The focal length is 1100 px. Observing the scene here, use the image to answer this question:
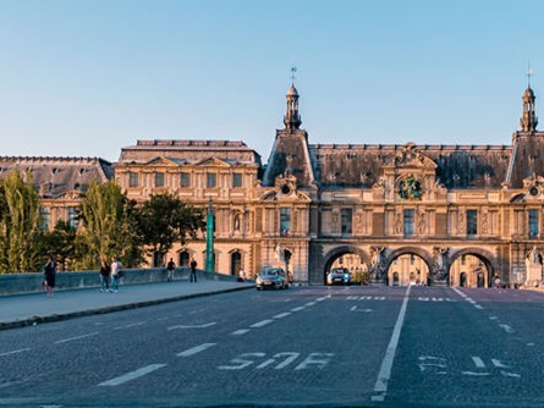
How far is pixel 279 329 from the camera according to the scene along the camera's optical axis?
1054 inches

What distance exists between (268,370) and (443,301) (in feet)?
99.3

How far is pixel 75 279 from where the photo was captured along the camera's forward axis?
52491 millimetres

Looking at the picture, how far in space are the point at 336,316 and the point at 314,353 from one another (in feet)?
40.9

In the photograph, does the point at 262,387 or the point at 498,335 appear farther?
the point at 498,335

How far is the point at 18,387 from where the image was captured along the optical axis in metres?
15.2

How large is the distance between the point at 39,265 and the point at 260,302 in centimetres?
3263

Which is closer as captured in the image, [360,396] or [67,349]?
[360,396]

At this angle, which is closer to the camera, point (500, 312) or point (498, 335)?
point (498, 335)

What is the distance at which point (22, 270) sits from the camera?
218ft

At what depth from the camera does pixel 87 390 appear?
14796 mm

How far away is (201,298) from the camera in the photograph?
4976cm

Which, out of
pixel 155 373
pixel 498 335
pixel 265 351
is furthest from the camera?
pixel 498 335

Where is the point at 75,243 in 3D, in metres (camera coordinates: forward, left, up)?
(79.60, 13.78, -2.80)

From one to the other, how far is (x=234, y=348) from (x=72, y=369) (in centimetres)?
426

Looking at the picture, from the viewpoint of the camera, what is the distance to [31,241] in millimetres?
68420

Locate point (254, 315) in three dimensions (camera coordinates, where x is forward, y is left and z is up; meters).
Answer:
(33.32, 0.50, -3.36)

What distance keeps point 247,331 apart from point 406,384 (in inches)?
431

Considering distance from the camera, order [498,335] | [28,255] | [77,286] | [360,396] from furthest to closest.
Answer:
[28,255] → [77,286] → [498,335] → [360,396]

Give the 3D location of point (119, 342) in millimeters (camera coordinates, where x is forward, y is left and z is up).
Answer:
(22943, 3095, -2833)

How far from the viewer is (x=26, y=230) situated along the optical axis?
68.5m

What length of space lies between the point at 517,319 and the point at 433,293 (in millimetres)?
26674

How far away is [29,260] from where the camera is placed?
222 feet
